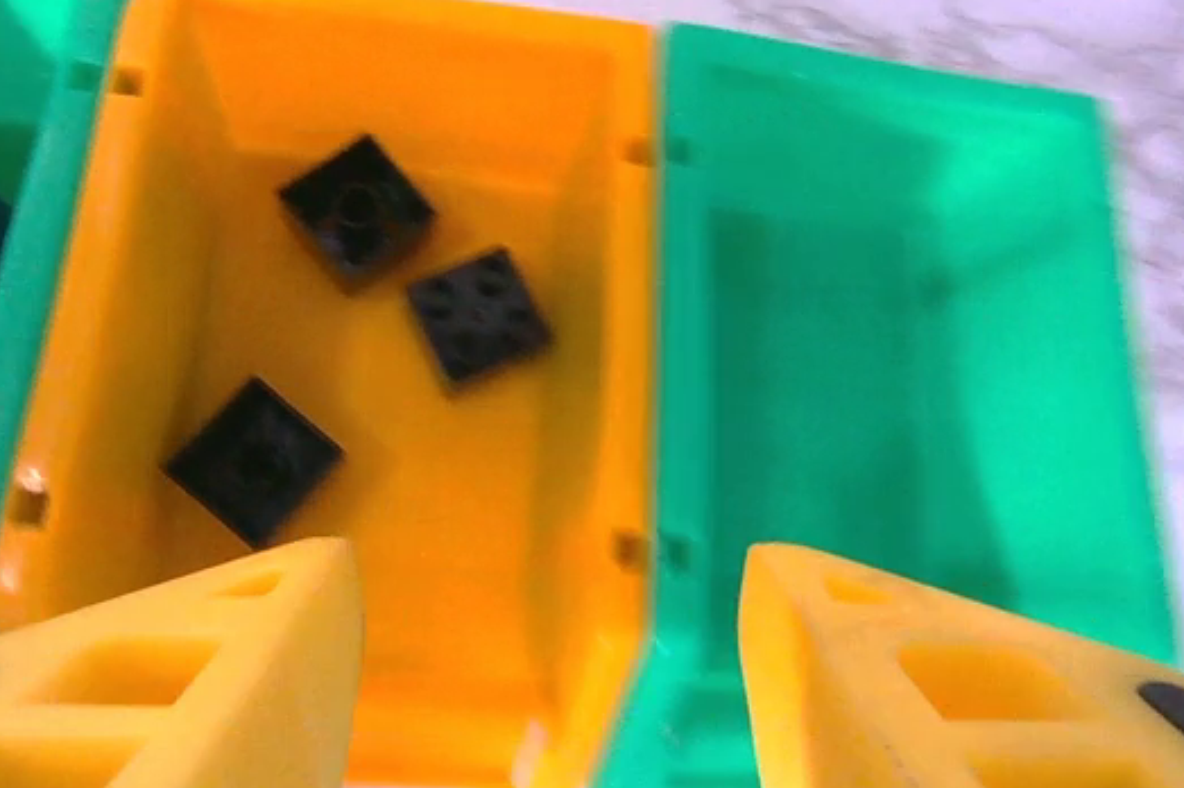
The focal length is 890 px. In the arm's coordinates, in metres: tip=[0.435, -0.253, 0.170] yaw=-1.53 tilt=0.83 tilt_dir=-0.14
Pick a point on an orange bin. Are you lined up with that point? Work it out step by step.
Orange bin: at (571, 112)
Where the gripper would land if it went straight down: (442, 583)
Offset right in the picture ≈ 0.024 m
Offset up in the picture ≈ 0.119 m
Picture right, in the arm's axes = (cos(yaw), sin(yaw)) = (cos(-1.53), sin(-1.53)) = (0.041, -0.999)
Picture up, in the arm's axes = (-sin(yaw), cos(yaw)) = (0.999, 0.041)
Move = offset right × picture right + offset up × picture up = 0.024 × (0.041, -0.999) + 0.119 × (0.999, 0.041) = (0.120, -0.019) m
Target = tip + move = (0.435, -0.253) + (0.120, -0.019) = (0.555, -0.272) m
Length of the move = √(0.120² + (-0.019)²) = 0.121 m
Lined up (within 0.02 m)? 0.121 ≥ 0.02, so no
